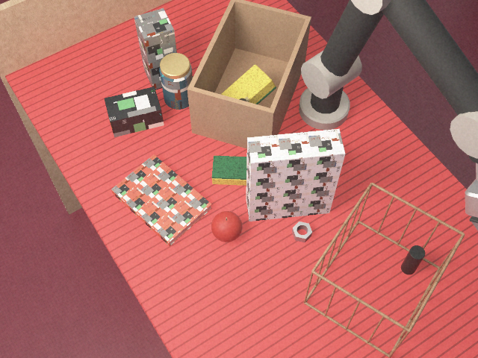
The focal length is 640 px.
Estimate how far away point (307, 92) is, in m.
1.589
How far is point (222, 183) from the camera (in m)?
1.492
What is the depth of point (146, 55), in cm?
152.5
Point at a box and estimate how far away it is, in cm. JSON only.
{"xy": [154, 42], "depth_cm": 149.3}
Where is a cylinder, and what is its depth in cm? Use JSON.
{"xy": [412, 259], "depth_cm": 132.1}
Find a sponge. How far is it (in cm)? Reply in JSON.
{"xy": [229, 170], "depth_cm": 147.8}
